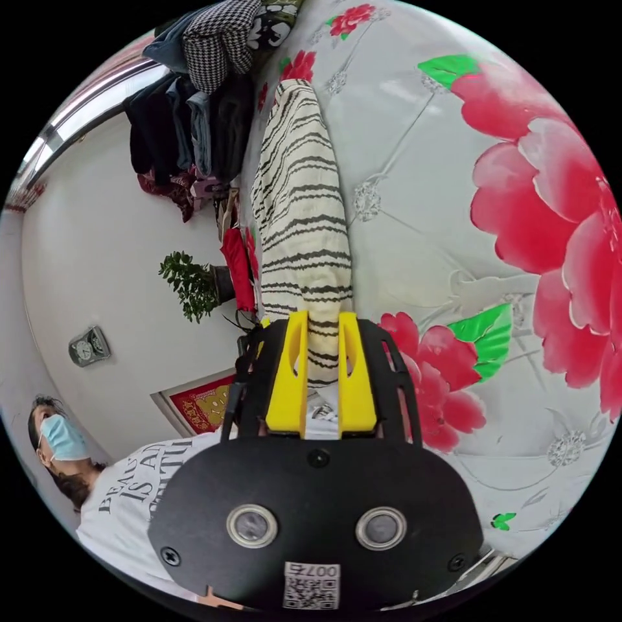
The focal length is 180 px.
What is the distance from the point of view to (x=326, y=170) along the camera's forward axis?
104 mm

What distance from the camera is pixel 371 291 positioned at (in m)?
0.12

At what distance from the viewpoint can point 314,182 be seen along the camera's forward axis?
10.7 cm

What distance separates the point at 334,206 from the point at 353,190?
0.70 inches

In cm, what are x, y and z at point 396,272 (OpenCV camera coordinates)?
(4.9, -2.5, 9.7)

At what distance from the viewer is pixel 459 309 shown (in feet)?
0.23

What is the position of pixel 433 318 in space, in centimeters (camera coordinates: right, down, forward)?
(6.4, 0.1, 8.4)

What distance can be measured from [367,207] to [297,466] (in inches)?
5.17

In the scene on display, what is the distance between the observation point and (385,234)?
95mm

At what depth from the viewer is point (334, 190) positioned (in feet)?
0.35

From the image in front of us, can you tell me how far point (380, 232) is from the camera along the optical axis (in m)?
0.10

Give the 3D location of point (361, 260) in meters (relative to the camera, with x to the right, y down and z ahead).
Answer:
(0.034, -0.038, 0.118)

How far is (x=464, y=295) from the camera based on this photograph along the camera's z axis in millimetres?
66

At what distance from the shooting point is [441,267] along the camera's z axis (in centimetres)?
7.2
